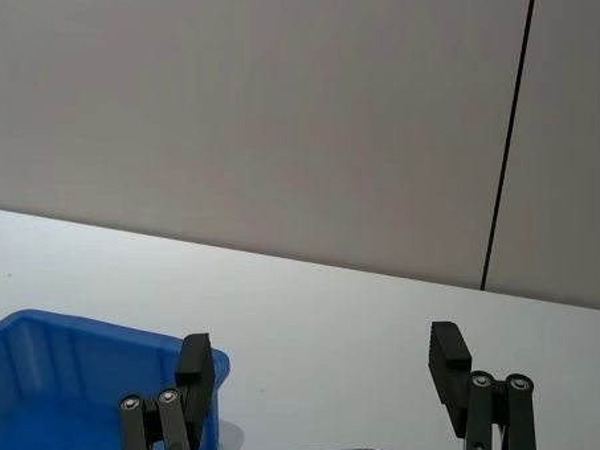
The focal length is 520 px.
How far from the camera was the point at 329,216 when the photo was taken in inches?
23.28

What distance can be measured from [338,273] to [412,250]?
0.282 ft

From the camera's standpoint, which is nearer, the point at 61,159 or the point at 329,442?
the point at 329,442

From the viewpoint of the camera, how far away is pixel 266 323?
50.7 centimetres

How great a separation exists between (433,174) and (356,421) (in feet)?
0.85

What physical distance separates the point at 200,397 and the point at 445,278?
0.47 metres

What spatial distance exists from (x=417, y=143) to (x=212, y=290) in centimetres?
26.2

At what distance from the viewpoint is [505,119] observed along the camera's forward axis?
19.28 inches

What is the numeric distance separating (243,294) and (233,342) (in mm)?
74

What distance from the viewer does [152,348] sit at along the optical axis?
366 millimetres

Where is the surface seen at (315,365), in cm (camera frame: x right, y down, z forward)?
(1.4, 12.2, 45.6)

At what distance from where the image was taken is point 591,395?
425mm

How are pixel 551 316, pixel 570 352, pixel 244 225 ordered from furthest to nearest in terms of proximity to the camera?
pixel 244 225, pixel 551 316, pixel 570 352

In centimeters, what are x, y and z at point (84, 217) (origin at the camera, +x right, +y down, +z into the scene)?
(-28.7, -1.0, 69.5)

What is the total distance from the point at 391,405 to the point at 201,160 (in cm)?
34.5

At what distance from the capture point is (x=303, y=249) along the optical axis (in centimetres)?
61.9

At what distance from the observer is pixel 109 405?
1.308 feet

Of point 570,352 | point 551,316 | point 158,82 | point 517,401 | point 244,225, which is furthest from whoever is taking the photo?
point 244,225

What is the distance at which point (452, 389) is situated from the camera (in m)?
0.15

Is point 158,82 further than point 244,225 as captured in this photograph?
No

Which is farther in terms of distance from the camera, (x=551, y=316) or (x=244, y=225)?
(x=244, y=225)

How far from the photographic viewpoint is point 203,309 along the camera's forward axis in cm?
52.8

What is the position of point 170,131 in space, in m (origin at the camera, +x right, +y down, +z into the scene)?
(-0.150, -0.108, 0.603)
